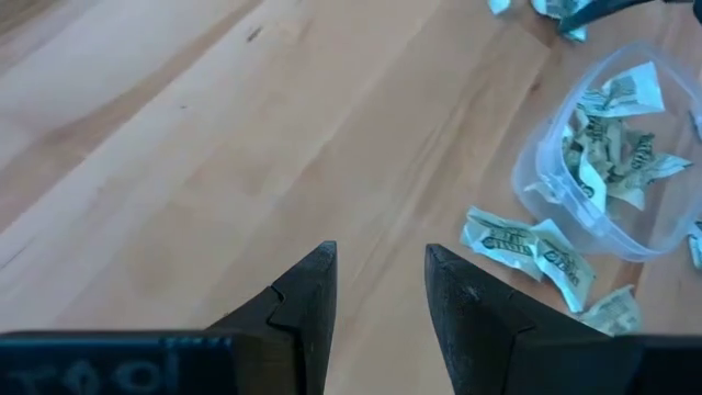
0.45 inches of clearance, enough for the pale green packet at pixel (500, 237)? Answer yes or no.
No.
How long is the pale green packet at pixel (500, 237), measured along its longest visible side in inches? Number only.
1.9
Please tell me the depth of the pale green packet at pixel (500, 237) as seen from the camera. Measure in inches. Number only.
8.4
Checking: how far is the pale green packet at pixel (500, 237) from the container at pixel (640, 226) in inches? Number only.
4.8
